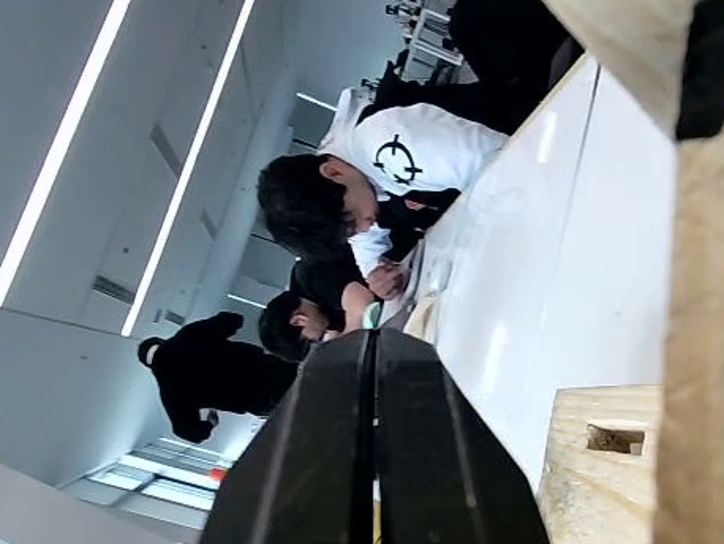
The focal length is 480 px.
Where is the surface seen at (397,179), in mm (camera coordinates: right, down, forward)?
(70, -179, 950)

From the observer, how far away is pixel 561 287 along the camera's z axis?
0.342 meters

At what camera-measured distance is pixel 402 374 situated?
2.73 inches

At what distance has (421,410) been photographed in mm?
63

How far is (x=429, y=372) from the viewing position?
7.0 cm

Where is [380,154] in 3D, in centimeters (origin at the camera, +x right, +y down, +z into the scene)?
(3.6, -22.5, 94.5)

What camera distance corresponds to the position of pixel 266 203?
3.120 feet

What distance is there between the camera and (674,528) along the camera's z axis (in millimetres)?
54

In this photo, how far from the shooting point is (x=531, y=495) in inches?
2.22

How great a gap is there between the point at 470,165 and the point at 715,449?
803 millimetres

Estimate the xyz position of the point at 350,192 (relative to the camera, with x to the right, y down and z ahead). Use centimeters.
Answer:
(-2.3, -15.8, 97.3)

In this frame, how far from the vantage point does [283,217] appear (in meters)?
0.944

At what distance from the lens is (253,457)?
6.0 centimetres

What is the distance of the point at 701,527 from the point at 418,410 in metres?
0.035
